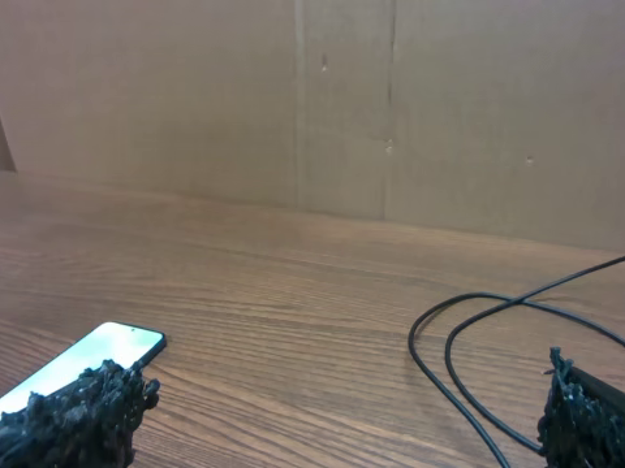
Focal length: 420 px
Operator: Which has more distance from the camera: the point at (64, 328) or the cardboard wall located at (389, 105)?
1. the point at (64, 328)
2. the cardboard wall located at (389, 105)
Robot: 2
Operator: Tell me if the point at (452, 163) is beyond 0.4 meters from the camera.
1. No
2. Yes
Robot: 2
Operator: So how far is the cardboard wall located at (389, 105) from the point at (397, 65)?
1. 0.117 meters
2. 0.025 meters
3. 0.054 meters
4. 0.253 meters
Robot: 3
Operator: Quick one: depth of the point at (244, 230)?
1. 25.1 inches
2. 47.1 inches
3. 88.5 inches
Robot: 1
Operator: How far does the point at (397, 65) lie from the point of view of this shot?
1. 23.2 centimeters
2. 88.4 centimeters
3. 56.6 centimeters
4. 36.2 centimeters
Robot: 3
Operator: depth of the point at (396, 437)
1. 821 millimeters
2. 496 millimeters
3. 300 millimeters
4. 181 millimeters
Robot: 3
